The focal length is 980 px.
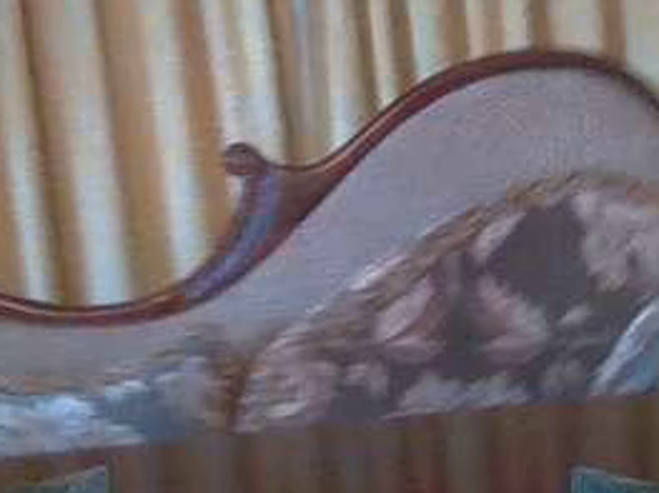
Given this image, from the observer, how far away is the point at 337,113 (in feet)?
7.357

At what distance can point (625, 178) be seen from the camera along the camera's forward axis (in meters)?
1.530

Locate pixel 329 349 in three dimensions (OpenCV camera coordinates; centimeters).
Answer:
(-0.1, 15.8, 150.5)

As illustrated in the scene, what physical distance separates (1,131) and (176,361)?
0.960 meters

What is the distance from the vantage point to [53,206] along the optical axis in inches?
89.36

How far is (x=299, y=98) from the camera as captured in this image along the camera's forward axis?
2236 mm

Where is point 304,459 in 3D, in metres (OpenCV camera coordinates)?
(-0.014, 0.117, 0.534)

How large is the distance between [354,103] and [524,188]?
79.7 cm

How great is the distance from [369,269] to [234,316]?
0.287m

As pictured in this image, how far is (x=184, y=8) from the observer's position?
2224 millimetres

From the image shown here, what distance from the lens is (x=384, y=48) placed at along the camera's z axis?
2260 mm

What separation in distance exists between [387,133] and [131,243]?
2.628 ft

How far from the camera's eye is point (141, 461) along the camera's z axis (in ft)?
1.818

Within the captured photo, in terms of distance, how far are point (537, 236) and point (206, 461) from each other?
103.5cm

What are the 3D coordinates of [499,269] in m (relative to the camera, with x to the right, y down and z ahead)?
(0.257, 0.035, 1.495)

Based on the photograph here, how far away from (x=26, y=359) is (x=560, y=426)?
1.320m

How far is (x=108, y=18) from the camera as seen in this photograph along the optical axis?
87.48 inches

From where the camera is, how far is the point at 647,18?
7.461 feet
